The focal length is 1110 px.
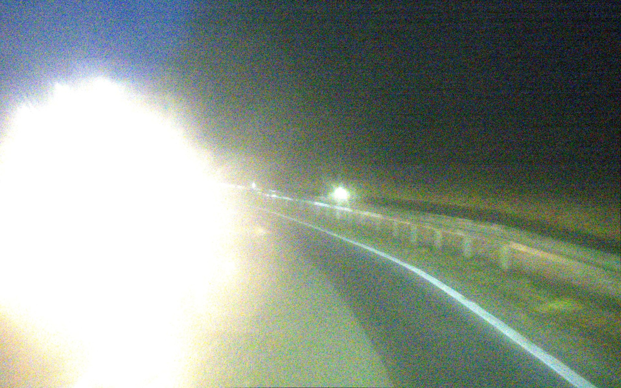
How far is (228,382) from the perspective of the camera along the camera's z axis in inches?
329

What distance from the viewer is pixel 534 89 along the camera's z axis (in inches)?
1059

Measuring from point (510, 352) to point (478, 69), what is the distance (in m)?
21.9

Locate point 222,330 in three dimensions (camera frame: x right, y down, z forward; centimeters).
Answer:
(-88, 142, 1128)

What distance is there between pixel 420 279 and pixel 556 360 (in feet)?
26.6

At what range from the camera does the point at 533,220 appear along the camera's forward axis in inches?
841

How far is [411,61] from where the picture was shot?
4012 cm

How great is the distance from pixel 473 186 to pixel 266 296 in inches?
542

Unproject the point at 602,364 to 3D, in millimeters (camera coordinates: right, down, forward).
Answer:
(2382, 1406, 8979)

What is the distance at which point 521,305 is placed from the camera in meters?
13.1

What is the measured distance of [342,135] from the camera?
182 feet

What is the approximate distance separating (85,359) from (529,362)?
3821 millimetres

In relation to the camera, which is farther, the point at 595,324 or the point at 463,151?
the point at 463,151

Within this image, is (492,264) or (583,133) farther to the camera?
(583,133)

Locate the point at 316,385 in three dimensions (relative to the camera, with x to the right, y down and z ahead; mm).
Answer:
(63, 1446, 8237)

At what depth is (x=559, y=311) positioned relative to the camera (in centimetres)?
1185

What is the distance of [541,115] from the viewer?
2660 centimetres

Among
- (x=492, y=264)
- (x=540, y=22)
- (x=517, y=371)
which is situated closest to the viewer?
(x=517, y=371)

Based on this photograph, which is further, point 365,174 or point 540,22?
point 365,174

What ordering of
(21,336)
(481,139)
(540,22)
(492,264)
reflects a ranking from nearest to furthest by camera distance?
1. (21,336)
2. (492,264)
3. (540,22)
4. (481,139)

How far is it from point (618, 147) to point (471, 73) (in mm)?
10566

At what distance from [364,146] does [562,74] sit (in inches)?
945

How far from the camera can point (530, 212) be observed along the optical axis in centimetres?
2177
